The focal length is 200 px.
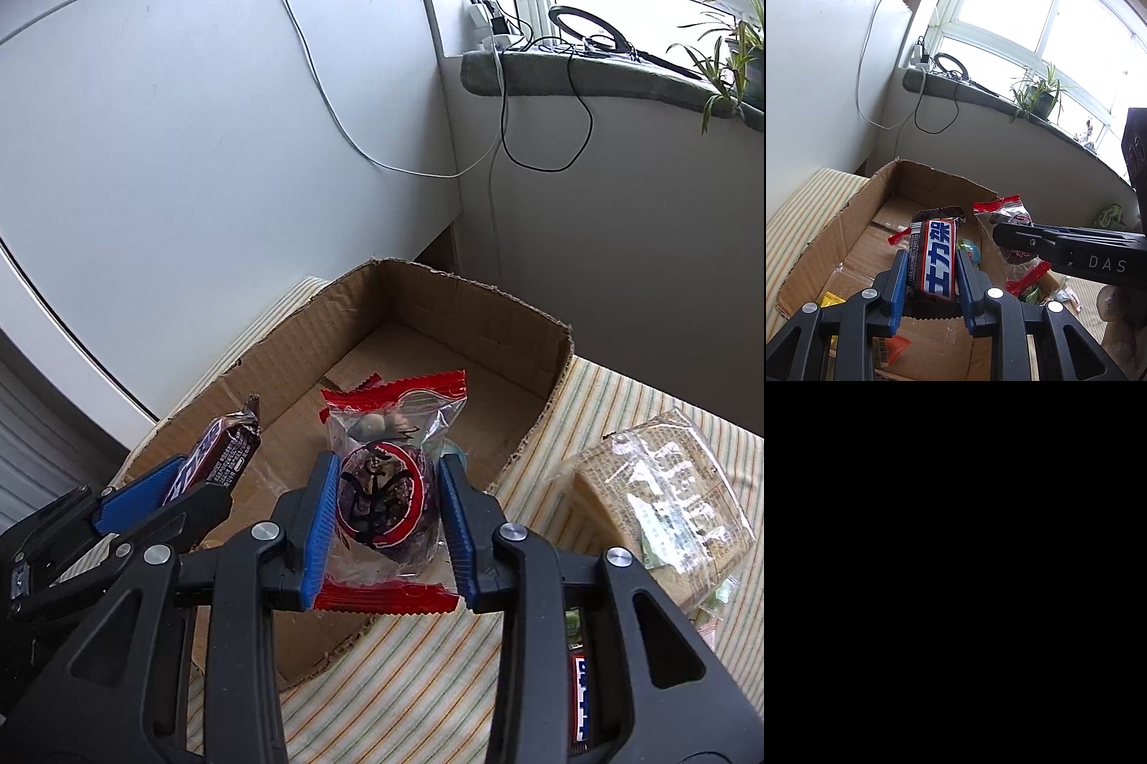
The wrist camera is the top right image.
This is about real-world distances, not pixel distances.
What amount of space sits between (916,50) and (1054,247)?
0.793 metres

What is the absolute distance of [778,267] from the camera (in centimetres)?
13.5

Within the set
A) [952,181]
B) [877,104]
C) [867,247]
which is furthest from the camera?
[877,104]

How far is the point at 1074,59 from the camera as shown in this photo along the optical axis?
114.3 cm

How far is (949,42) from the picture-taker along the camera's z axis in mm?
1102

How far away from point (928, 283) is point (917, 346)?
9.8 cm

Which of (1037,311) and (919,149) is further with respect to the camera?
(919,149)

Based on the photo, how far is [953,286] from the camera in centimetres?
9.6

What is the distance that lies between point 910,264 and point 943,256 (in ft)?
0.065

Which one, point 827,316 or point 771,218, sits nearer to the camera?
point 827,316

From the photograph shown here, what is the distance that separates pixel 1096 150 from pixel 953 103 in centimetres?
159.4

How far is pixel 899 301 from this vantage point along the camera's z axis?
7.6 centimetres

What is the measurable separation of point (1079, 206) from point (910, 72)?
905 millimetres

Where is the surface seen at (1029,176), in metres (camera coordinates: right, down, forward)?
(0.289, -0.058, 0.756)

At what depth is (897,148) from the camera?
0.680 meters

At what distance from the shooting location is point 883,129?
64.9 centimetres

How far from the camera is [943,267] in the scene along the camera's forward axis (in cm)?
10.4

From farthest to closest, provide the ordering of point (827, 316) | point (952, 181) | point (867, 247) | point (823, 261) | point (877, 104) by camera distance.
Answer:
point (877, 104) > point (952, 181) > point (867, 247) > point (823, 261) > point (827, 316)

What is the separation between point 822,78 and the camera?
0.214m

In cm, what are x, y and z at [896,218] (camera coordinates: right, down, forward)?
(-8.1, 3.8, 26.2)

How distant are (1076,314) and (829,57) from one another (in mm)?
545

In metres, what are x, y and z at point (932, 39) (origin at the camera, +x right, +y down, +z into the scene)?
(-0.120, -0.993, 1.046)

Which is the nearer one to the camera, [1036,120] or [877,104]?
[877,104]
